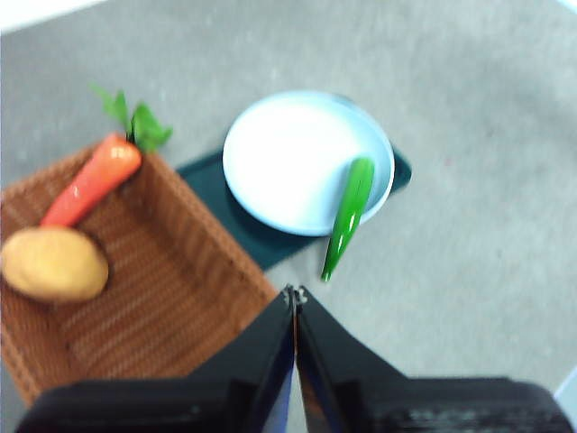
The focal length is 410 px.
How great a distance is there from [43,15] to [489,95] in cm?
65.2

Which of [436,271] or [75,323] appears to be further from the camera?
[436,271]

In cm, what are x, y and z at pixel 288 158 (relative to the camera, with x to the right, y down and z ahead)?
(-0.8, -7.2, 50.3)

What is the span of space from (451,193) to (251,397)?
47.7cm

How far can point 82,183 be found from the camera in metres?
0.390

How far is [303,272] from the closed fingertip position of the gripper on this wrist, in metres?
0.299

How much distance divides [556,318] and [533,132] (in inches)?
10.44

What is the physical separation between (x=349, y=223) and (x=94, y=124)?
0.336m

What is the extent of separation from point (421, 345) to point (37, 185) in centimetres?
40.2

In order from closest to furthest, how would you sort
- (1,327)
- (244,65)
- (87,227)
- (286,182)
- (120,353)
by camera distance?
1. (1,327)
2. (120,353)
3. (87,227)
4. (286,182)
5. (244,65)

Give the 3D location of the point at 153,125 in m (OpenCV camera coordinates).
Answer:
(-0.134, -0.086, 0.388)

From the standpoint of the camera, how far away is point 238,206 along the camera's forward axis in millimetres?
463

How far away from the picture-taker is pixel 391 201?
486mm

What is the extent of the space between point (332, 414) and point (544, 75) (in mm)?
710

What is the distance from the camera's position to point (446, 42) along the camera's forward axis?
0.645 metres

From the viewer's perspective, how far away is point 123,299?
39.2 cm

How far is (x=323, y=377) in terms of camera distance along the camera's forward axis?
8.1 centimetres

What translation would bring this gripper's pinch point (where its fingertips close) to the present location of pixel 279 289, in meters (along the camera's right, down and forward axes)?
(-0.017, 0.047, 0.286)

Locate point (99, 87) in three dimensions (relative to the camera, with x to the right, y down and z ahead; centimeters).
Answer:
(-25.5, -17.0, 53.7)

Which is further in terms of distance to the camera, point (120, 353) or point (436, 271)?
point (436, 271)

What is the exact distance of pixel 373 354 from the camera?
0.087 meters

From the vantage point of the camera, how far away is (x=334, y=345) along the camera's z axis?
0.091 metres

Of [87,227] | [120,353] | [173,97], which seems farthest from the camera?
[173,97]

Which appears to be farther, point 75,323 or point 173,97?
point 173,97

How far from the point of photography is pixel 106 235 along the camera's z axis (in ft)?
1.393

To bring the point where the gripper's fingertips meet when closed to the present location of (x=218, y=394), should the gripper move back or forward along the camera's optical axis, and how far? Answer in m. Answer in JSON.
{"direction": "back", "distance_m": 0.078}

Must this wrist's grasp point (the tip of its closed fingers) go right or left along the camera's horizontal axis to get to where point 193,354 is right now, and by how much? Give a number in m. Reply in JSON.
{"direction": "left", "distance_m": 0.092}
